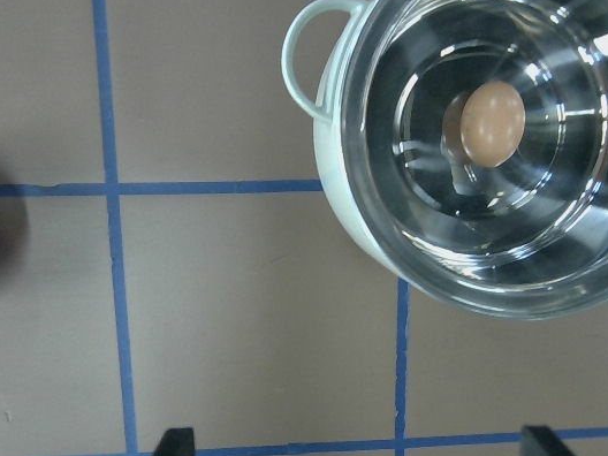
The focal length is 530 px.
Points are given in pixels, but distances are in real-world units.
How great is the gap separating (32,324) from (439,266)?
0.335m

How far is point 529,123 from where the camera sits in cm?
40.0

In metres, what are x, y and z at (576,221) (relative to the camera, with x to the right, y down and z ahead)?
(0.199, -0.005, 0.385)

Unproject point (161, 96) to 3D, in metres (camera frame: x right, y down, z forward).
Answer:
(-0.112, -0.104, 0.425)

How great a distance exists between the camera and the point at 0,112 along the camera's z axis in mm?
420

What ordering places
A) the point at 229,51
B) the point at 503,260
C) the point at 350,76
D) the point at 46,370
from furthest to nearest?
the point at 46,370 → the point at 229,51 → the point at 503,260 → the point at 350,76

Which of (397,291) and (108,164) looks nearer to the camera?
(108,164)

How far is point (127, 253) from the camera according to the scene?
0.441m

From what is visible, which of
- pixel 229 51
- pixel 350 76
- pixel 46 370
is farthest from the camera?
pixel 46 370

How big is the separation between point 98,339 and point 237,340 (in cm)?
11.7

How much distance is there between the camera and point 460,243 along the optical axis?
40.8 centimetres

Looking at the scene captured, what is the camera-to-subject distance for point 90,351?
0.452 metres

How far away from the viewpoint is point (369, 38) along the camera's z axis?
0.305m

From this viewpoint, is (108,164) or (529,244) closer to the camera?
(529,244)

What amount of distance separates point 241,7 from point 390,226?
8.62 inches

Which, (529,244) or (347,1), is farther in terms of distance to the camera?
(529,244)

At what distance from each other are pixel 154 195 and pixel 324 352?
0.196 m

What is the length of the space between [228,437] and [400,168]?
279mm

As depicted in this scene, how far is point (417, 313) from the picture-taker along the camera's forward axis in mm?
464

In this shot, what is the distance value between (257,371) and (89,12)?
318 millimetres

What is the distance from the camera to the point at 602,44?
358 mm

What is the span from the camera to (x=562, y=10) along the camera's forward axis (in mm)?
361

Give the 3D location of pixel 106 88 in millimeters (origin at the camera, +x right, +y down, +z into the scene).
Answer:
(-154, -109, 422)
